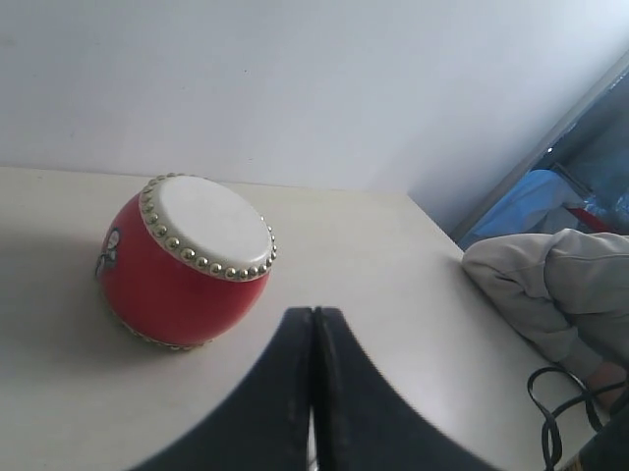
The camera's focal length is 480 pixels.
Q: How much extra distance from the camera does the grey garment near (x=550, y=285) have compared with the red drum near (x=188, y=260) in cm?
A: 49.9 cm
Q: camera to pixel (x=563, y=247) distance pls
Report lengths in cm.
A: 86.4 cm
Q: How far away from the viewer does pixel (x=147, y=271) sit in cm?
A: 36.5 cm
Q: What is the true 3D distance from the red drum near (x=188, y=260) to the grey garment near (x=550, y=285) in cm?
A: 72.2 cm
